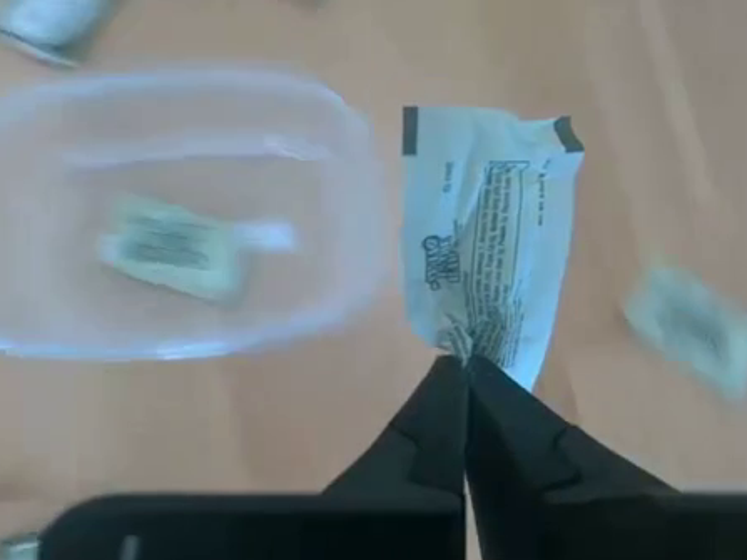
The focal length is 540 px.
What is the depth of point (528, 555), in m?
0.060
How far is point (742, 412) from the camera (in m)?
0.243
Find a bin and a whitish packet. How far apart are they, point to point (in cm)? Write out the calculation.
Bin: pixel (14, 234), depth ≈ 21.8 cm
Whitish packet: pixel (485, 251), depth ≈ 10.8 cm
Offset across the image ≈ 17.4 cm
Depth offset = 21.8 - 10.8 = 11.0 cm
Straight-line distance = √(offset across the image² + depth offset²) = √(17.4² + 11.0²) = 20.6 cm
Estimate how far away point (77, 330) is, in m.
0.216
